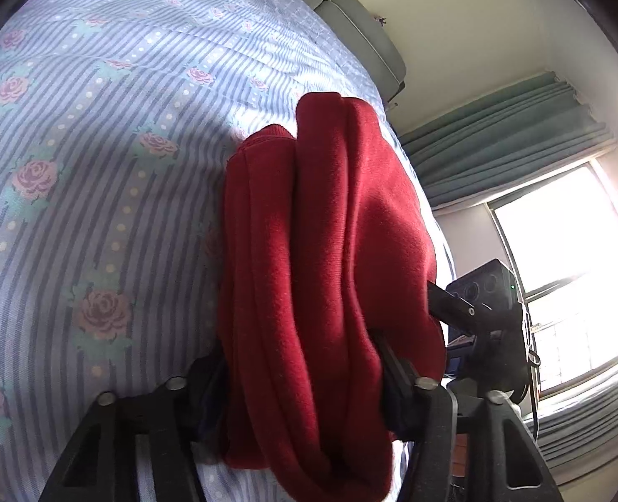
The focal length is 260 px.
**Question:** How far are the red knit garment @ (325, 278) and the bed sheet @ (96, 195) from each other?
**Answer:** Approx. 10.2 centimeters.

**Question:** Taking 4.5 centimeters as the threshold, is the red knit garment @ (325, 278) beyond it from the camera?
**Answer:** Yes.

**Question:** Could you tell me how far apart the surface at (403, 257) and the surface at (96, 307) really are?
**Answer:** Approx. 12.6 centimeters.

